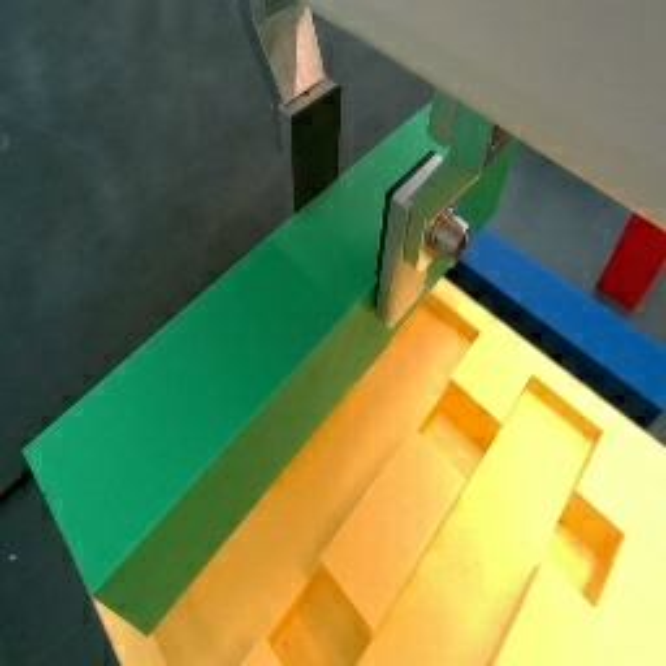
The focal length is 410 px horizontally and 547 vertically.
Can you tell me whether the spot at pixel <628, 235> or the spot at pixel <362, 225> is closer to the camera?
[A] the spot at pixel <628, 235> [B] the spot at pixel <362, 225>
[B]
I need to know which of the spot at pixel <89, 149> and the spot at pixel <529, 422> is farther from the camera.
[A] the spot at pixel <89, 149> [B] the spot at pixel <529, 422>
[A]
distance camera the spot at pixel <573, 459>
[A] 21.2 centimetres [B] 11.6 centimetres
[A]
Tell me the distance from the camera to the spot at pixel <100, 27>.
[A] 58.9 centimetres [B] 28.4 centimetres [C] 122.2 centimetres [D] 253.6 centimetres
[B]
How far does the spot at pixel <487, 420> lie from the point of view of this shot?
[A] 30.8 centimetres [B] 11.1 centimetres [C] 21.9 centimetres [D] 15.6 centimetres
[C]
